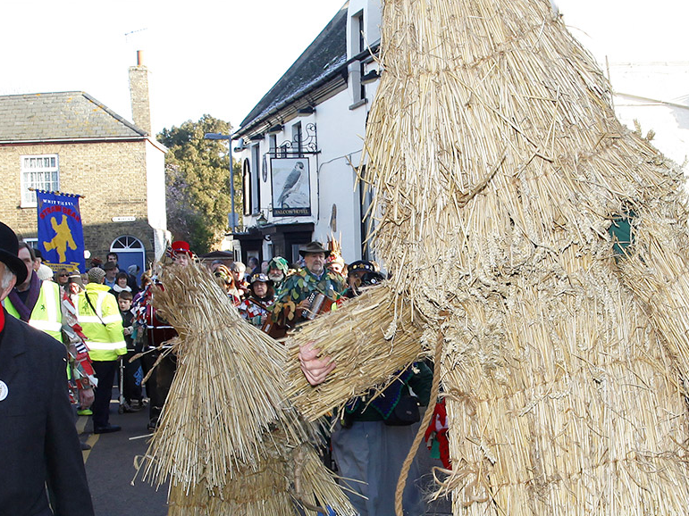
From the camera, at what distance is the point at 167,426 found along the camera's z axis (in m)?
4.21

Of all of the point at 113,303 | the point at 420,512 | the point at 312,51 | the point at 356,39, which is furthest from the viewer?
the point at 312,51

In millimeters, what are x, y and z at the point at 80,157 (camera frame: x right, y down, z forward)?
(-10372, -3956, 34373)

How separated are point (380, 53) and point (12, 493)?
186cm

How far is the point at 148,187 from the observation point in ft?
114

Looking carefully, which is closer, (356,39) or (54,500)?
(54,500)

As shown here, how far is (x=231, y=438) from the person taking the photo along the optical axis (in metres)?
4.10

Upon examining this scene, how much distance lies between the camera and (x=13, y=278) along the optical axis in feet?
10.5

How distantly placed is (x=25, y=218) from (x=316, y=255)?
28439 mm

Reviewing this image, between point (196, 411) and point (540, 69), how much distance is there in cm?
242

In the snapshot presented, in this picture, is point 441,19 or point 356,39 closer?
point 441,19

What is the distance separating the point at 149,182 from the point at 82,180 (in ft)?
8.47

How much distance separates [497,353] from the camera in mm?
2380

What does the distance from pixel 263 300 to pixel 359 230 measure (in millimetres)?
9050

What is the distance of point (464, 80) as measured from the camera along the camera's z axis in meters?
2.50

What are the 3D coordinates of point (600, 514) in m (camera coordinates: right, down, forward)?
(0.67, 0.67, 2.34)

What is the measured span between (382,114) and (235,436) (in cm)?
202

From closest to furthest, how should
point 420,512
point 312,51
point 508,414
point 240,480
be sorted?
point 508,414, point 240,480, point 420,512, point 312,51

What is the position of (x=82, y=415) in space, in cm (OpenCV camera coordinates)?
(-342, 206, 1142)

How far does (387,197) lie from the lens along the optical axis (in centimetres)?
260

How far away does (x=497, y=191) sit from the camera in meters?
2.45

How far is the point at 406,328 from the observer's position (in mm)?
2735

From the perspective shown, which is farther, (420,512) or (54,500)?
(420,512)
